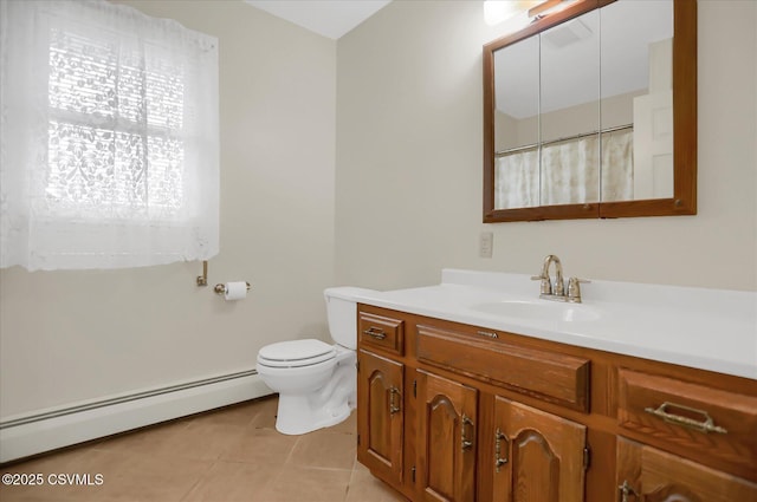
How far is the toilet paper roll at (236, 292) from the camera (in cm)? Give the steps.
Edge pixels: (224, 291), (248, 290)
Physical size ≈ 14.0 cm
Size in pixels = √((248 − 224)² + (291 − 290)²) = 24 px
Focal length ≈ 380 px
Distance = focal length × physical size ÷ size in pixels = 380 × 14.0 ÷ 24 = 221.7 cm
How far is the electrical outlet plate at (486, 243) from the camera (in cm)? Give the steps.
Edge pixels: (487, 231), (485, 258)
Physical size ≈ 12.7 cm
Size in pixels = √((487 − 485)² + (258 − 231)²) = 27 px
Distance = focal length × physical size ÷ size in pixels = 380 × 12.7 ÷ 27 = 178.7 cm
